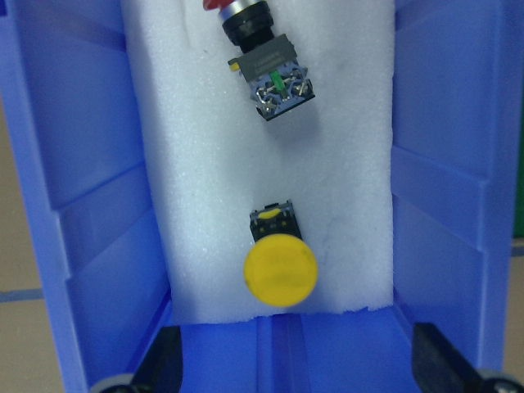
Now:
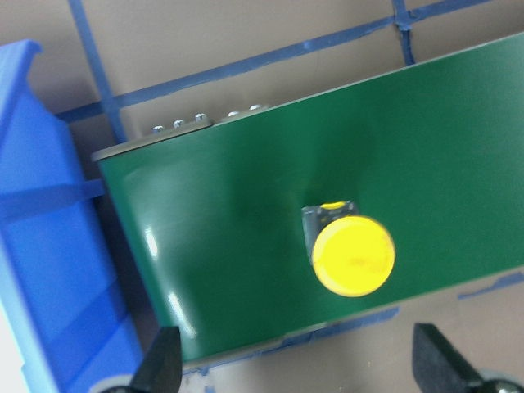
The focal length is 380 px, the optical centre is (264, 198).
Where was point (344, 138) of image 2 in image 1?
out of view
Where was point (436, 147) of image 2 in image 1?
out of view
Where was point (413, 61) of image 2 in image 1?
out of view
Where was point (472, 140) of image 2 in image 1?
out of view
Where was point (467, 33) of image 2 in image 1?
out of view
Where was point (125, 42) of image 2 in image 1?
out of view
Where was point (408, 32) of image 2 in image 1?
out of view
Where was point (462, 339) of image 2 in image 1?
out of view
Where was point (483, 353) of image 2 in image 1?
out of view
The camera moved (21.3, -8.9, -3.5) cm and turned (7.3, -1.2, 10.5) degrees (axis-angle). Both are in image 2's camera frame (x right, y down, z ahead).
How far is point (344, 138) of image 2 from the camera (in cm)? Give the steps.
In image 1: out of view, so can't triangulate
Depth by eye ≈ 24.5 cm
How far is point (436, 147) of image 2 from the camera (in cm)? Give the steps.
In image 1: out of view, so can't triangulate
Depth by eye ≈ 24.7 cm
